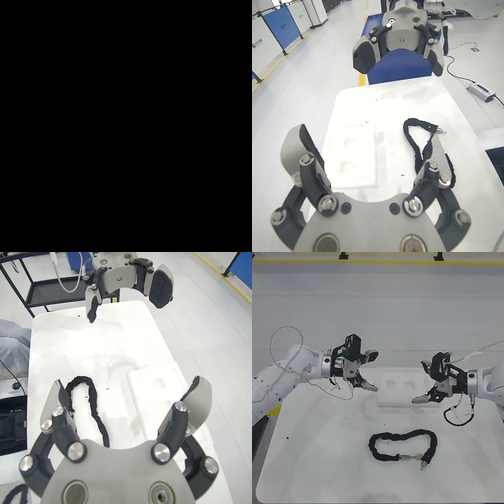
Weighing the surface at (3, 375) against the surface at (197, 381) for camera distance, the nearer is the surface at (197, 381).
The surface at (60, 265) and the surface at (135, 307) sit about 214 centimetres from each other.
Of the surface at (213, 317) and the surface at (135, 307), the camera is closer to the surface at (135, 307).
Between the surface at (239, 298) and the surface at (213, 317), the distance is 100 centimetres.
